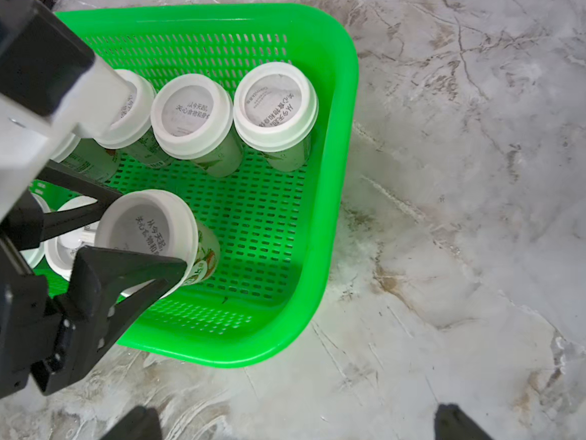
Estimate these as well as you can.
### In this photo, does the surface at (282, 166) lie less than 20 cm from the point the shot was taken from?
no

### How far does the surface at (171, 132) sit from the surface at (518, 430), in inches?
13.7 in

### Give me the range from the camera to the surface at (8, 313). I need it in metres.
0.132 m

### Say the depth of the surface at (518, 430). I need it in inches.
9.7 in

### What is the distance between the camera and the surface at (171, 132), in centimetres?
29.3 cm

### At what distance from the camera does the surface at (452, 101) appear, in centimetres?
33.3 cm

